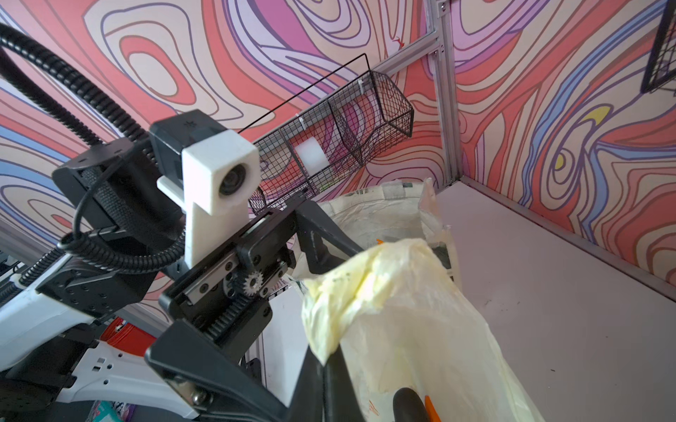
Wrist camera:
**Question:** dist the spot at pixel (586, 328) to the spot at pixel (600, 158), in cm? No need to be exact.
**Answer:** 27 centimetres

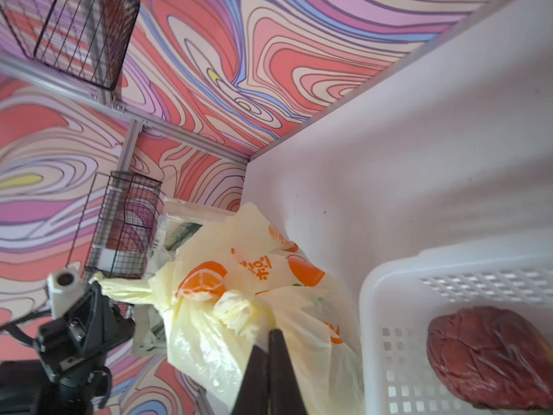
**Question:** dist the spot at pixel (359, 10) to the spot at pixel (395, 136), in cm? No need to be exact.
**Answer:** 18 centimetres

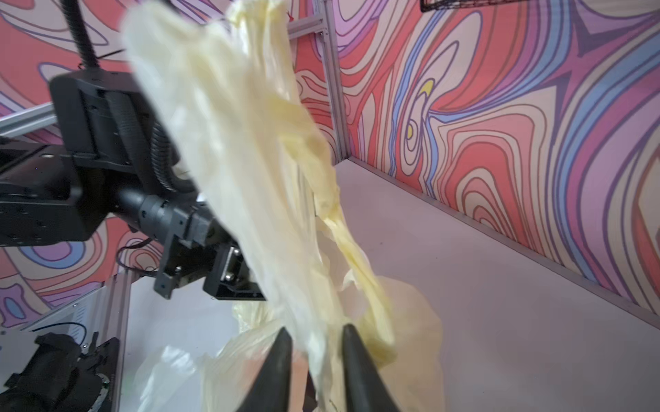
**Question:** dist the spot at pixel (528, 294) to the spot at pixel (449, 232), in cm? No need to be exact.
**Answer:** 15 centimetres

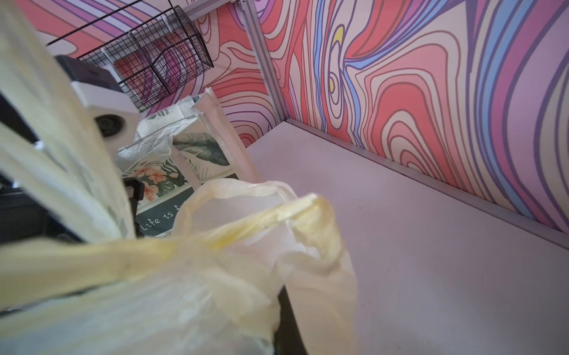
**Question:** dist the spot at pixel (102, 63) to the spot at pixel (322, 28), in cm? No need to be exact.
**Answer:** 51 centimetres

